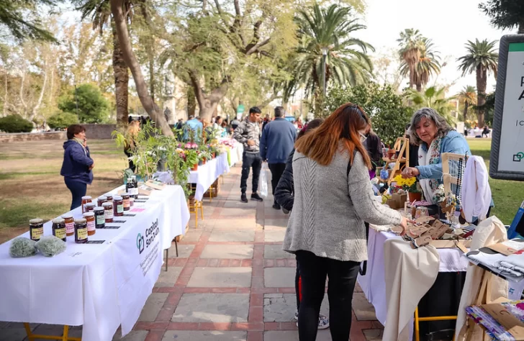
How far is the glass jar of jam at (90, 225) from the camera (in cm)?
297.1
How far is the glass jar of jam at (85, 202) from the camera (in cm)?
354.1
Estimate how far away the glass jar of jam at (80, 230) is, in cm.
280.5
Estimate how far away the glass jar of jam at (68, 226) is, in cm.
291.2
